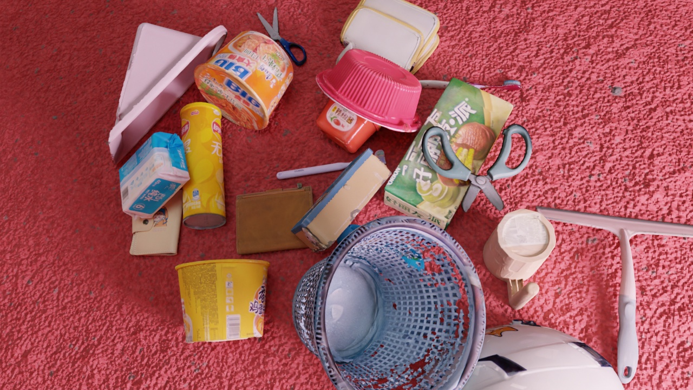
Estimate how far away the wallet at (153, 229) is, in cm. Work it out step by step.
Edges: (176, 193), (176, 254)
Real span across the line of sight ≈ 10.3 cm
Apparent span = 254 - 193 = 61 px
Focal length ≈ 500 px
Distance = focal length × real span / apparent span = 500 × 10.3 / 61 = 84.4 cm
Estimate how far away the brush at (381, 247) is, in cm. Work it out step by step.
Edges: (343, 258), (434, 258)
Real span across the line of sight ≈ 14.0 cm
Apparent span = 434 - 343 = 91 px
Distance = focal length × real span / apparent span = 500 × 14.0 / 91 = 76.9 cm
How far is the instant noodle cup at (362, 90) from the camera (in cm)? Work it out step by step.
Edges: (318, 73), (421, 125)
Real span across the line of sight ≈ 18.7 cm
Apparent span = √((421 - 318)² + (125 - 73)²) = 115 px
Distance = focal length × real span / apparent span = 500 × 18.7 / 115 = 81.3 cm
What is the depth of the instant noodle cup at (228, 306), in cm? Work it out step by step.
Edges: (181, 300), (265, 300)
Real span across the line of sight ≈ 12.4 cm
Apparent span = 265 - 181 = 84 px
Distance = focal length × real span / apparent span = 500 × 12.4 / 84 = 73.8 cm
